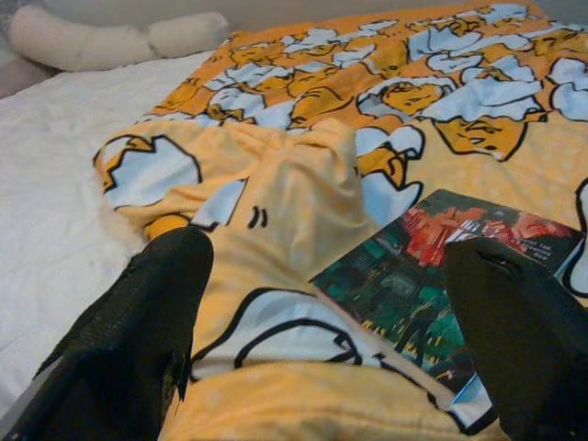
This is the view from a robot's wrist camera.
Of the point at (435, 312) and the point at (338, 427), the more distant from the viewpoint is the point at (435, 312).
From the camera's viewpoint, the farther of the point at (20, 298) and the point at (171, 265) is the point at (20, 298).
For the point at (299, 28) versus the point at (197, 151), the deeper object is the point at (299, 28).
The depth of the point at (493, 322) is 7.9 cm.
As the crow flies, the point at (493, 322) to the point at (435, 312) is 21.2 cm.
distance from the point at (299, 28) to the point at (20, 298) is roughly 104.6 cm
